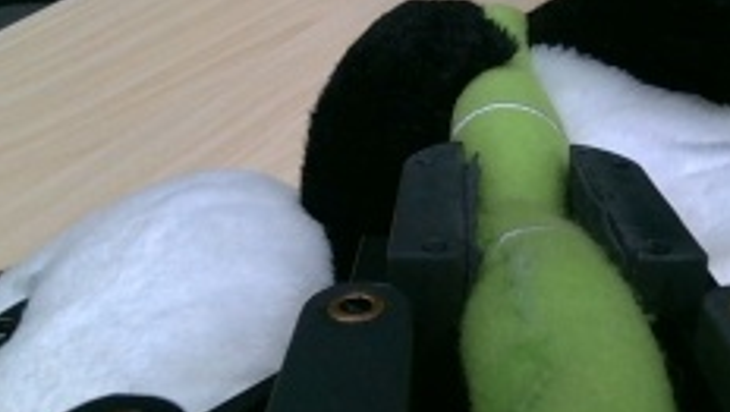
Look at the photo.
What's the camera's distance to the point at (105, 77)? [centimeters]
Close to 36.5 centimeters.
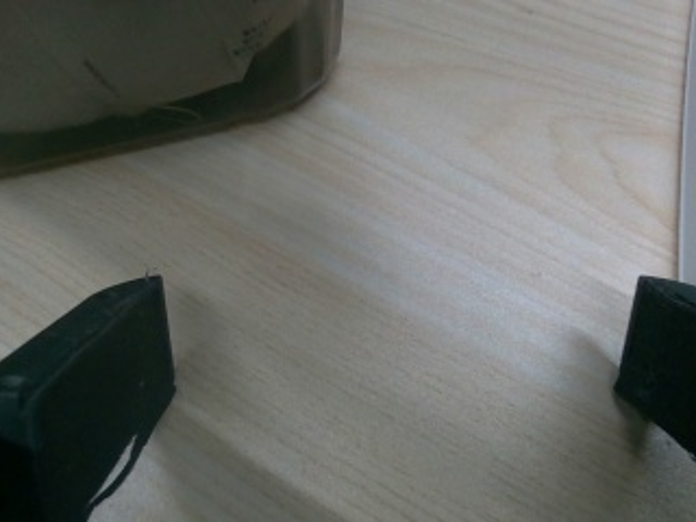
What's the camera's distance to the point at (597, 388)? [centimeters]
Close to 9.6 centimeters.
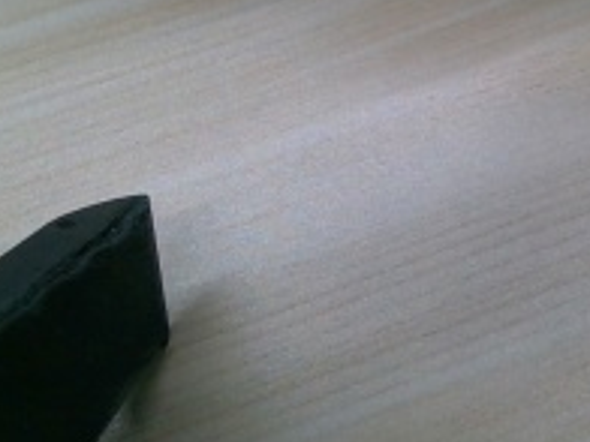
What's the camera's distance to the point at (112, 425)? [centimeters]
Close to 9.9 centimeters.
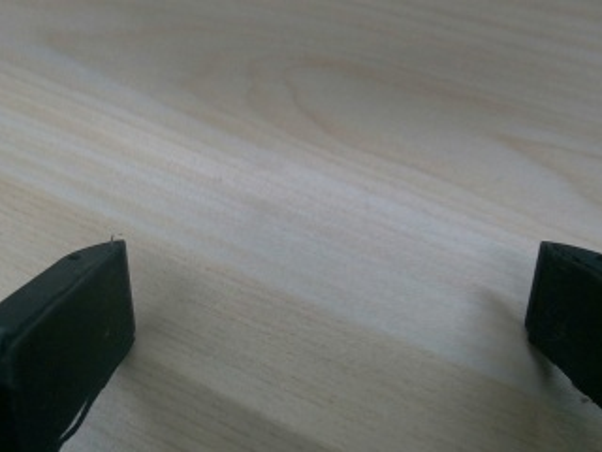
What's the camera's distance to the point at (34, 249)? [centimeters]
Close to 10.7 centimeters.
